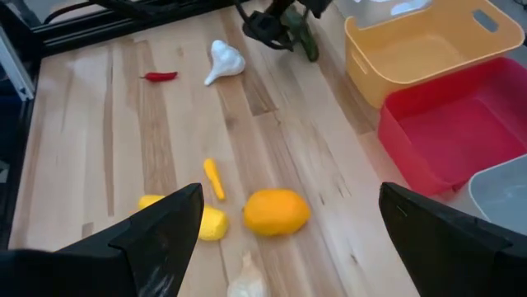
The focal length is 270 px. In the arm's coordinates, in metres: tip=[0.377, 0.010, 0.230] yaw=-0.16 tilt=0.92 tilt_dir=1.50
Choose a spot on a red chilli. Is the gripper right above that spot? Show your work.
Red chilli: pixel (152, 77)
Spot straight below the gripper: (299, 273)
Gap right in the image ≈ -0.236 m
Gap up in the image ≈ 0.312 m
Image right, in the arm's axes = (cos(yaw), sin(yaw)) = (cos(-0.16), sin(-0.16)) = (0.987, -0.159)
Image up, in the arm's axes = (-sin(yaw), cos(yaw)) = (0.159, 0.987)
Move = gap right × image right + gap up × image up = -0.236 × (0.987, -0.159) + 0.312 × (0.159, 0.987) = (-0.183, 0.345) m
Target = tip + move = (0.377, 0.010) + (-0.183, 0.345) = (0.194, 0.355) m
Length of the move = √((-0.183)² + 0.345²) = 0.391 m
Lined up (within 0.02 m)? 0.391 ≥ 0.02, so no
